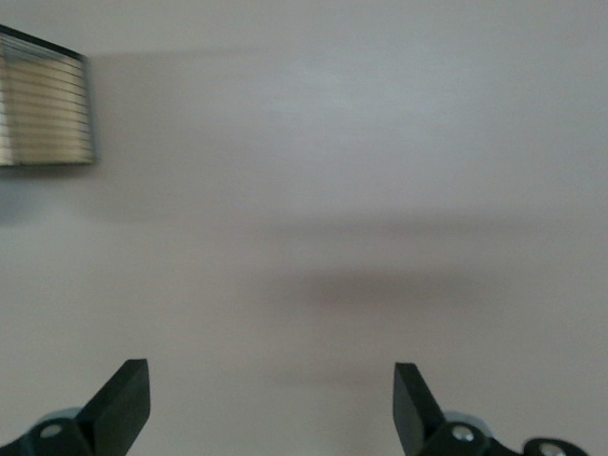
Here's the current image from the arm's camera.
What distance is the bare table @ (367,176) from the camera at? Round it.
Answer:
approx. 57 cm
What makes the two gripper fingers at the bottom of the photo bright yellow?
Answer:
They aren't yellow; they're black.
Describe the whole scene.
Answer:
A plain, pale surface with soft shadows and a faint sheen fills most of the view. A dark-edged, basket-like object with thin horizontal lines and a beige inside is partly visible at the upper left. Two black gripper fingers reach in from the bottom left and bottom right.
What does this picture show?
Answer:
It shows a gripper's two dark fingers over a mostly empty pale surface, with part of a wire-basket-like object at the upper left.
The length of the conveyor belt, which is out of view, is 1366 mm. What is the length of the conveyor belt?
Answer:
1366 mm
